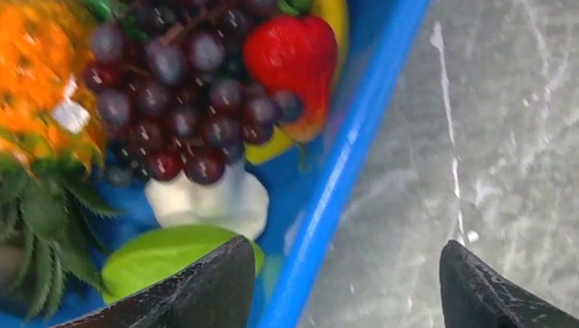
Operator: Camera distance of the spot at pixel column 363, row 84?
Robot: 266 mm.
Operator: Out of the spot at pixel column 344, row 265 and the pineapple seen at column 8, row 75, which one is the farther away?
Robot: The spot at pixel column 344, row 265.
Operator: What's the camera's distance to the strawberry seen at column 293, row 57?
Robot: 304 mm.
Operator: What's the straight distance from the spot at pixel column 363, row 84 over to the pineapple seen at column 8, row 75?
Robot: 181 mm.
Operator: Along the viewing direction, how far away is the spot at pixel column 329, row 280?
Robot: 375 mm.
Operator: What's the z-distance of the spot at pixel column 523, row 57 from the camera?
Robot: 403 mm.
